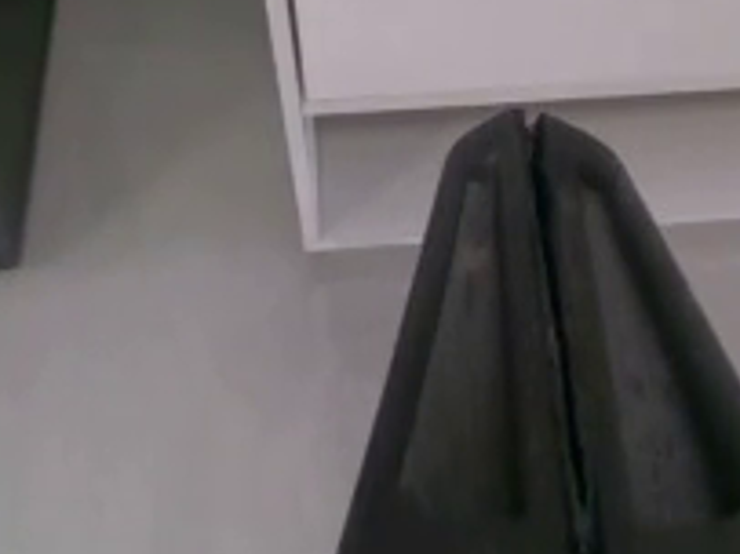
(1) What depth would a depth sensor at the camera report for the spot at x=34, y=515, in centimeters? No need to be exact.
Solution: 56 cm
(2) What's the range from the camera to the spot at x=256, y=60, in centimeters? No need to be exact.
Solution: 70 cm
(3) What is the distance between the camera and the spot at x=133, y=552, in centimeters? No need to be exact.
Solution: 56 cm
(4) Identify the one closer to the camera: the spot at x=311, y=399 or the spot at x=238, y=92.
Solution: The spot at x=311, y=399
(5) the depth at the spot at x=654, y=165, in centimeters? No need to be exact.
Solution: 63 cm
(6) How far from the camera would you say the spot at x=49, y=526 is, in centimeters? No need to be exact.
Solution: 56 cm
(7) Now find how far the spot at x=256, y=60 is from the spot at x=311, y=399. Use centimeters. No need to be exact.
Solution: 22 cm
